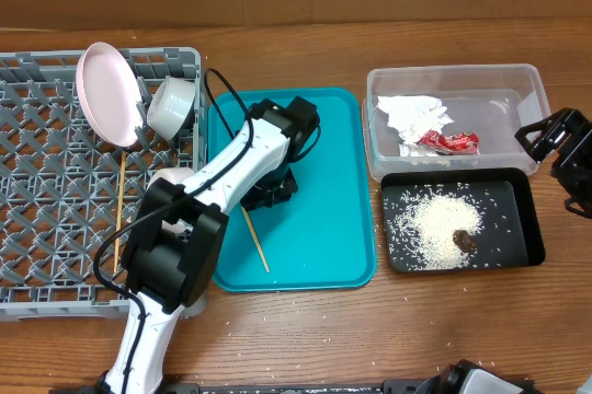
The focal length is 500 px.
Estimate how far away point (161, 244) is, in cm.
55.0
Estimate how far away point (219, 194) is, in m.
0.54
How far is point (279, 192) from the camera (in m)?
0.83
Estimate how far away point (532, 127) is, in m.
0.61
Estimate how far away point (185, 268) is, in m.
0.53
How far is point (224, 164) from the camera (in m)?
0.58
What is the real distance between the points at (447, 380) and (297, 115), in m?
0.42
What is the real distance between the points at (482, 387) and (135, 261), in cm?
45.4
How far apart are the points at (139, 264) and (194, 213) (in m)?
0.08
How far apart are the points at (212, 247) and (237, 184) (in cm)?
8.7
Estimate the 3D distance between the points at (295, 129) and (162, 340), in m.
0.32
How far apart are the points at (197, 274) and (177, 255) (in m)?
0.04
